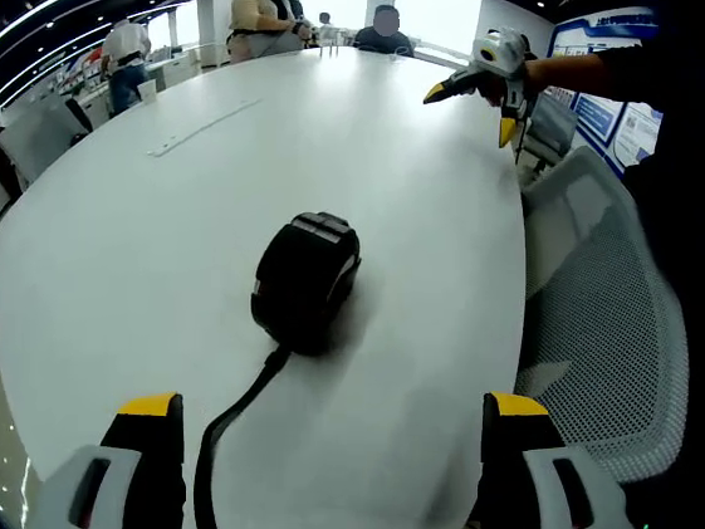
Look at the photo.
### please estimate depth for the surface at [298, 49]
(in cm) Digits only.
120.4

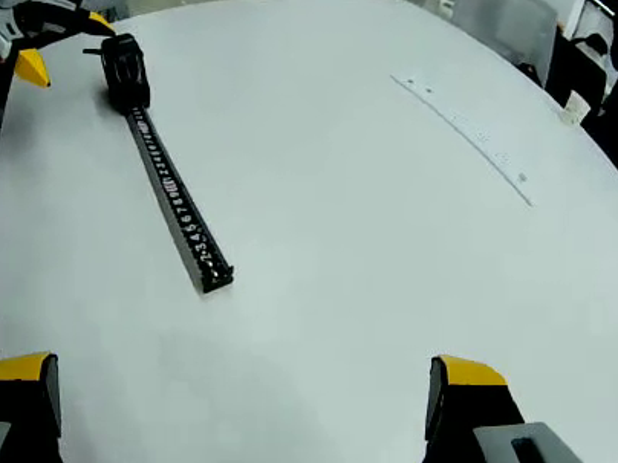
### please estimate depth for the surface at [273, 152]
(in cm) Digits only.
31.1

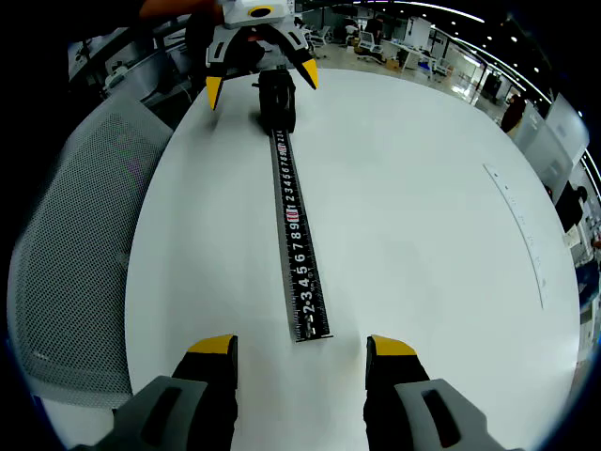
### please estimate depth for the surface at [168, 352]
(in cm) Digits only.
12.5

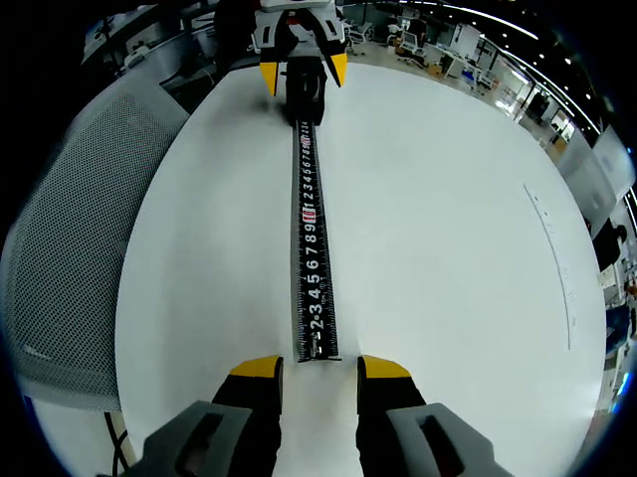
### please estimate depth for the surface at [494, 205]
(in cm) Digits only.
19.0

